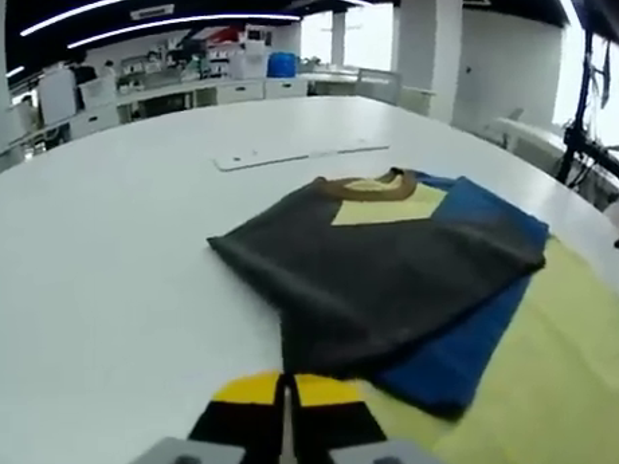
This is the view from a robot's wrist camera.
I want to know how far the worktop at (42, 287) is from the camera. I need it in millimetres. 163 millimetres.
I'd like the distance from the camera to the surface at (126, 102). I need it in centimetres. 167.4 centimetres.
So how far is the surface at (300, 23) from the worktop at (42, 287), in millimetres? 7451 millimetres.
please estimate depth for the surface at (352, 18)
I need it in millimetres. 4755 millimetres.
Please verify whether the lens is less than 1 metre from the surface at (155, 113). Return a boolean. False
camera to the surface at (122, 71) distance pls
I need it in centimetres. 437.3 centimetres.
